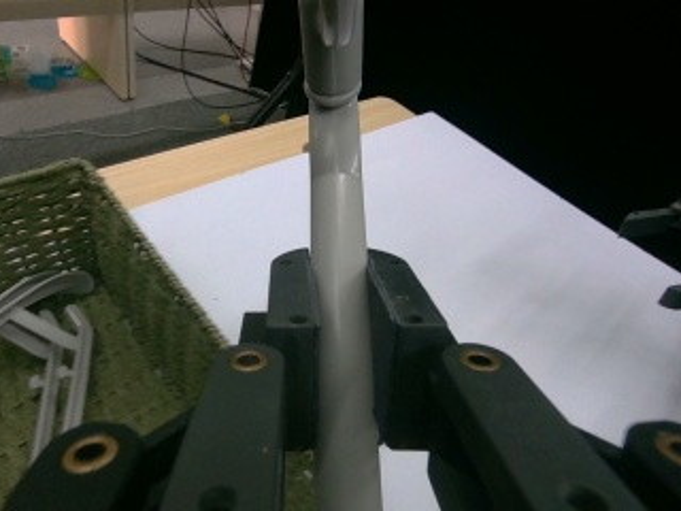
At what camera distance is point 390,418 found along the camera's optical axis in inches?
3.27

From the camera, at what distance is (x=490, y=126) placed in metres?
1.228

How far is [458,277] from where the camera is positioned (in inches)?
20.52

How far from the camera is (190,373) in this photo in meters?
0.294

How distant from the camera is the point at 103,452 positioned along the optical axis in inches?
2.28

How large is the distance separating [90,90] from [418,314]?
77.64 inches

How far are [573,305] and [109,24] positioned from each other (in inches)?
67.35

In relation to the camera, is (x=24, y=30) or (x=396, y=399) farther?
(x=24, y=30)

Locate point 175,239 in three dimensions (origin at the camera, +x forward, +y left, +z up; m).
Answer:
(0.443, 0.163, 0.016)

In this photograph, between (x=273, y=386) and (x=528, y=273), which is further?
(x=528, y=273)

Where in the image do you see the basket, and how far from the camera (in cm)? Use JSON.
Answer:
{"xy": [7, 228], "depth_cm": 29.8}

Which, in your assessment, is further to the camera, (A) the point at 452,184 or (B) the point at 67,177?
(A) the point at 452,184

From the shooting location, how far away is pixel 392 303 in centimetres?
8.7

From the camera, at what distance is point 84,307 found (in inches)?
14.01

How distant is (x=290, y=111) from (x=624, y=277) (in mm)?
1327

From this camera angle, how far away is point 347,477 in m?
0.085

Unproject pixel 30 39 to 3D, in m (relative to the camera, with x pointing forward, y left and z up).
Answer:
(1.799, 1.289, 0.902)

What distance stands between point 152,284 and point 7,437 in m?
0.137
